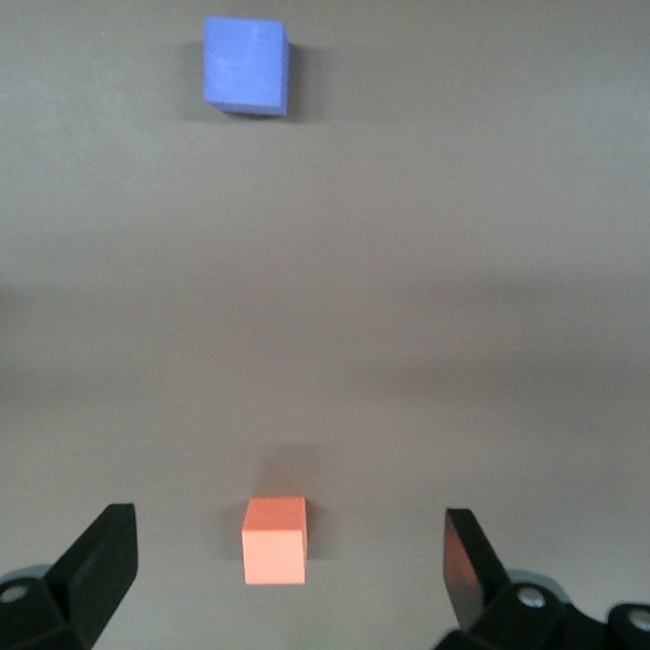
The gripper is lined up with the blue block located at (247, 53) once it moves 50 mm to the left and 240 mm up.
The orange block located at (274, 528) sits 389 mm from the gripper's fingertips.
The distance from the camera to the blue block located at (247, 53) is 399 mm.
